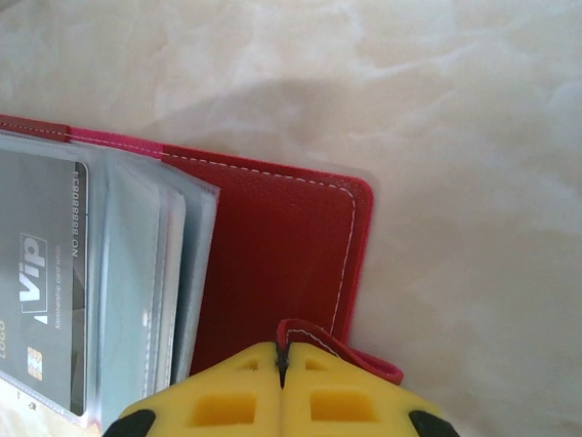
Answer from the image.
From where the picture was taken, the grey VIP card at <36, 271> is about 5 inches away.
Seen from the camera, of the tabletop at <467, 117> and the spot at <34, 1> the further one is the spot at <34, 1>.
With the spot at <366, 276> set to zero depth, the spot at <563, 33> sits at -1 inch.
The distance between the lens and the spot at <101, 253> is 4 inches.
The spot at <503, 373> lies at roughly 3 inches from the camera.
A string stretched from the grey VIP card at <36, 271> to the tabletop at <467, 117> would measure 5 inches.
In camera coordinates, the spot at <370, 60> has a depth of 4 inches.
